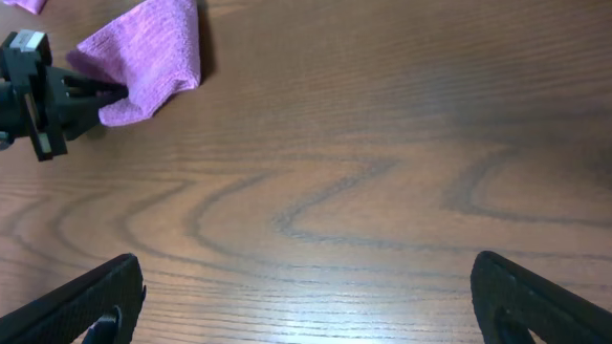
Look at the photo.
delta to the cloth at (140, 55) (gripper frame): 18 cm to the left, 2 cm up and 30 cm forward
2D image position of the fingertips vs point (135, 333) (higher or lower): higher
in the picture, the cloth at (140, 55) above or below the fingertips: above
